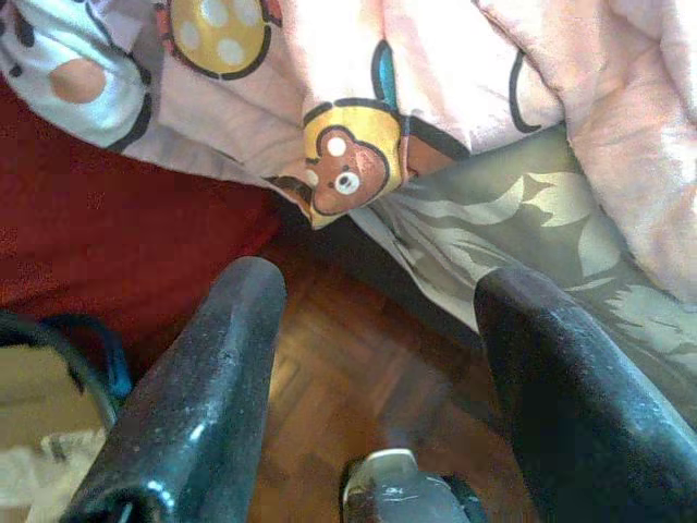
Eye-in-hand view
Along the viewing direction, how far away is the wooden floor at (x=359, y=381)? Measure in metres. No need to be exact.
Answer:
0.61 metres, roughly.
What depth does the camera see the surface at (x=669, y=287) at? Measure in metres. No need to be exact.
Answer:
0.23 metres or so.
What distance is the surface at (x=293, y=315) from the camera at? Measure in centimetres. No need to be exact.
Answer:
It's about 64 centimetres away.
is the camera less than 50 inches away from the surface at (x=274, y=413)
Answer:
Yes
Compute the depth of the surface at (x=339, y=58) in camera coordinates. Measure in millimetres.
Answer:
Its depth is about 215 millimetres.
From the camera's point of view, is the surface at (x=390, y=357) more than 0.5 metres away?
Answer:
Yes
